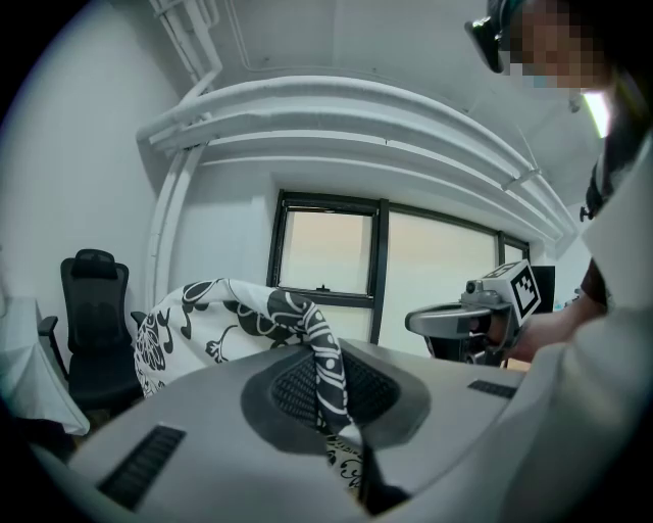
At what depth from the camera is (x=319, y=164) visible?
3.422 ft

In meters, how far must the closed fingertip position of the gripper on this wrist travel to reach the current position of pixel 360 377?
0.038

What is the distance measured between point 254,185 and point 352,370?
4.108ft

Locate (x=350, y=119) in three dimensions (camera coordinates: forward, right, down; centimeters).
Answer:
(70.3, 13.5, -83.3)

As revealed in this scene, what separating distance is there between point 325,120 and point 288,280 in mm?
1218

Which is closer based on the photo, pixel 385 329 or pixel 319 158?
pixel 319 158

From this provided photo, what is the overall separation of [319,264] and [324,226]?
1.125 ft

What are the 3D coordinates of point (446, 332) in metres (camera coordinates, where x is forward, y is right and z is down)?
(0.145, 0.140, 0.083)

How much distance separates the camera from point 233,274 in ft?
3.207

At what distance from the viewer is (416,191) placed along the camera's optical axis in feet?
3.549

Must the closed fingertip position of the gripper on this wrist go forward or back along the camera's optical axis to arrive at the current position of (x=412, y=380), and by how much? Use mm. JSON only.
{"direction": "back", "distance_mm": 58}

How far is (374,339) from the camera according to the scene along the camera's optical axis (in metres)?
1.179

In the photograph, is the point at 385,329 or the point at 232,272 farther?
the point at 385,329

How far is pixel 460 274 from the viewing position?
132.4cm

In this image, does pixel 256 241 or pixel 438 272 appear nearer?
pixel 256 241

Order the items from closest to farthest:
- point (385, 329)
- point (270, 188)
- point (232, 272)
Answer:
point (232, 272)
point (270, 188)
point (385, 329)

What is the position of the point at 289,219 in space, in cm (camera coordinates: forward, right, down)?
(135.5, -34.7, -38.9)

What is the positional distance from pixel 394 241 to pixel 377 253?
23.4cm

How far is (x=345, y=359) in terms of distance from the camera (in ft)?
0.309

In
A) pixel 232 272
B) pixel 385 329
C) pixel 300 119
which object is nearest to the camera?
pixel 300 119

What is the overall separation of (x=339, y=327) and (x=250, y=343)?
4.199 feet

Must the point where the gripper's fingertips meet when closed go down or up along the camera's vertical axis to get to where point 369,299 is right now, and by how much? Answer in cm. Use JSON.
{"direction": "down", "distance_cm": 26.6}

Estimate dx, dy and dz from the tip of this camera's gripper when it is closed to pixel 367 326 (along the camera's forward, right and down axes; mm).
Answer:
(1167, 350, 518)

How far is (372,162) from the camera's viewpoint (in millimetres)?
1061

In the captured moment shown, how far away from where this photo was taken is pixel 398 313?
1.266 meters

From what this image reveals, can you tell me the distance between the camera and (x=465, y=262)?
1.337 meters

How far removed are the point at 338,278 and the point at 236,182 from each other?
1160 millimetres
